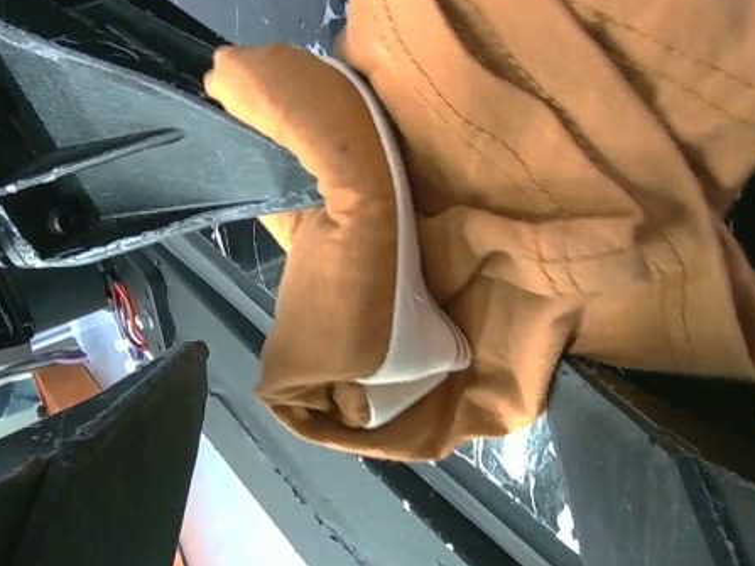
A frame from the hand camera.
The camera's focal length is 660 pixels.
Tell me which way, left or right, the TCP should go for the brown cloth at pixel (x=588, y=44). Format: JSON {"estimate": "right"}
